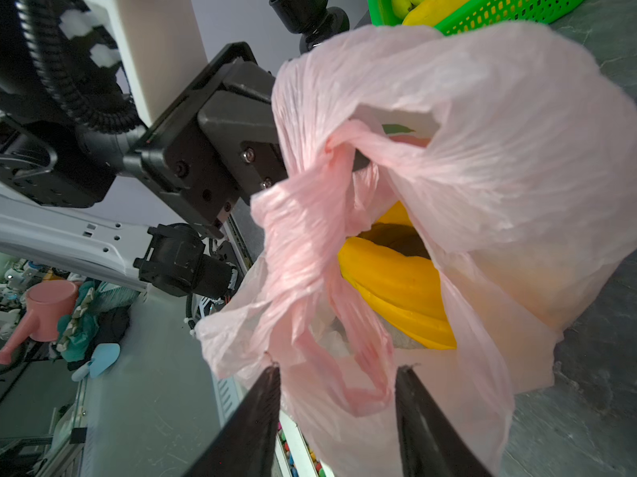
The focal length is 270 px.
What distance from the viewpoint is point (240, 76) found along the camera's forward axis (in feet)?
0.456

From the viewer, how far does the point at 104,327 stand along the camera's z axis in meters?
0.714

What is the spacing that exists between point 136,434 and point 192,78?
58.7cm

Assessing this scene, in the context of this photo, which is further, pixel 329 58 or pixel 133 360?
pixel 133 360

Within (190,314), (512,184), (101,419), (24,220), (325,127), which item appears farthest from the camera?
(101,419)

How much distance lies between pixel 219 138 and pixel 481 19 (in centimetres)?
32.9

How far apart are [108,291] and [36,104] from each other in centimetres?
75.7

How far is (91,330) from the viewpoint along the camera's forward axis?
71.6cm

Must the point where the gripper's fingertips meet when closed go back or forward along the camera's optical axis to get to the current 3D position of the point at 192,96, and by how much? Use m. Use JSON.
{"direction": "forward", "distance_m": 0.041}

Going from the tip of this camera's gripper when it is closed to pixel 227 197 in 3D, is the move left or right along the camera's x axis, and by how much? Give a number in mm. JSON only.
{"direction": "left", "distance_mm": 59}

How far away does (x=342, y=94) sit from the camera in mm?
73

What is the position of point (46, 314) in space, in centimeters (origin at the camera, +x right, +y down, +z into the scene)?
(-65.9, 17.2, 69.9)

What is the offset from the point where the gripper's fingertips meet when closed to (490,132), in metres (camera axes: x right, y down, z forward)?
(0.031, -0.070, -0.040)

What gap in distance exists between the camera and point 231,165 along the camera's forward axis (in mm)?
146

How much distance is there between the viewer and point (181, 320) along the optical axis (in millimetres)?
556

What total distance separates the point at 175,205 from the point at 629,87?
1.273 ft

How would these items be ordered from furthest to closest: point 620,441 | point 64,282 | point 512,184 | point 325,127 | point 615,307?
point 64,282
point 615,307
point 620,441
point 325,127
point 512,184

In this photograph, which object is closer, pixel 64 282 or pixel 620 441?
pixel 620 441

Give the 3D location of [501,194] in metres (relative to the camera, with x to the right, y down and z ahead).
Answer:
(0.043, -0.010, 0.059)

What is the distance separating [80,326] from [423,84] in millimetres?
917

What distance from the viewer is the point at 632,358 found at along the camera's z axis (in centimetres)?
16.9

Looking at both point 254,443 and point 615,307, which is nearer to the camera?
point 254,443

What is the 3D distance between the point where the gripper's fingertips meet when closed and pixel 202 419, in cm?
41.1

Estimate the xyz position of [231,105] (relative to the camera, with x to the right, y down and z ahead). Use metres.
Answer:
(-0.041, -0.059, 0.129)

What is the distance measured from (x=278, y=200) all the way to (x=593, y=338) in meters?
0.248

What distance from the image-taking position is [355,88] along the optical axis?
7.1cm

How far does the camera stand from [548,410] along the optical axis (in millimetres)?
186
